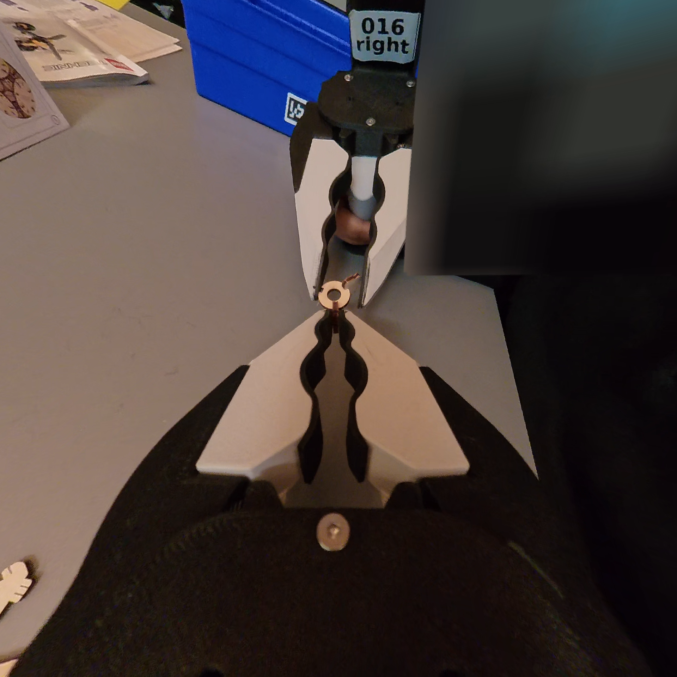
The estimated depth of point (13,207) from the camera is 19.2 centimetres.
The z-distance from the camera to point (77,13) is 37.2 centimetres.
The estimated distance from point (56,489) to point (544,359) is 33.8 centimetres.
